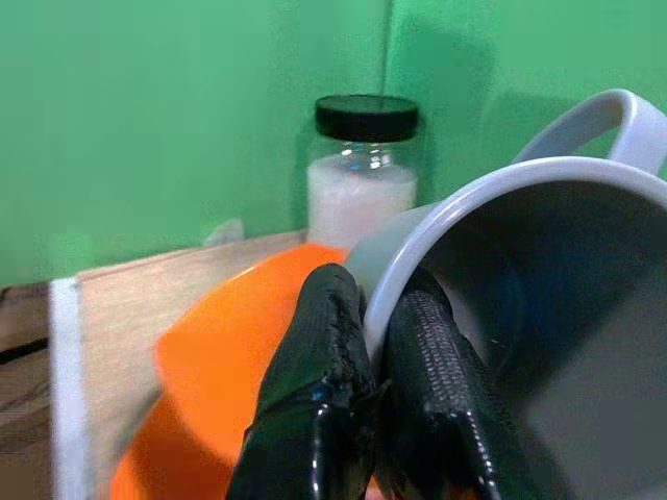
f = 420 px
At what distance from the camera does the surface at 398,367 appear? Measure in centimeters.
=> approx. 6.5 cm
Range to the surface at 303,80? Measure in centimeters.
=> approx. 40.2 cm
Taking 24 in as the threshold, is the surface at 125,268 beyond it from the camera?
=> no
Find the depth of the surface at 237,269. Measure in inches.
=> approx. 15.8 in
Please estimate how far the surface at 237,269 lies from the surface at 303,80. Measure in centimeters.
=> approx. 19.2 cm
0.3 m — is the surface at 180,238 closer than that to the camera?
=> no
